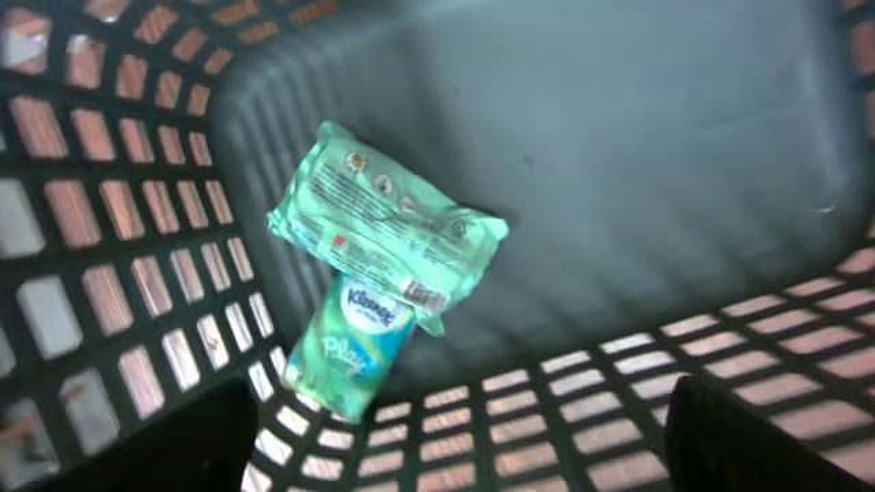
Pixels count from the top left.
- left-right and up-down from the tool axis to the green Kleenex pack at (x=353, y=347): 0.049m to the left; 0.092m down
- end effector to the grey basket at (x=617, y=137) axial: 0.202m
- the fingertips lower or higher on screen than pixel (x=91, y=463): higher
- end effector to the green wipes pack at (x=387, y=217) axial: 0.167m
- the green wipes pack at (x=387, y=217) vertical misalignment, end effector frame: 0.026m down
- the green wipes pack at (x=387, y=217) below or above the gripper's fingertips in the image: above
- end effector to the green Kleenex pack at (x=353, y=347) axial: 0.133m
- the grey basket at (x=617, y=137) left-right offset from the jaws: 0.109m to the right
